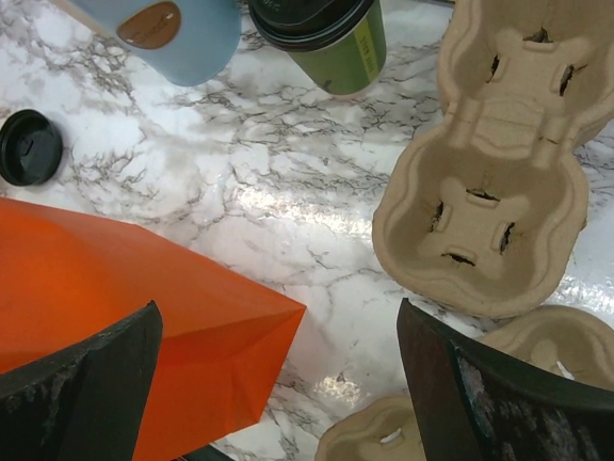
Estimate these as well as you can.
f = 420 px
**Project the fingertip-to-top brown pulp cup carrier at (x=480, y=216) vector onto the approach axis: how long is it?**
0.116 meters

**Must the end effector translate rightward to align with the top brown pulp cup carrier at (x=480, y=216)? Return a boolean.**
true

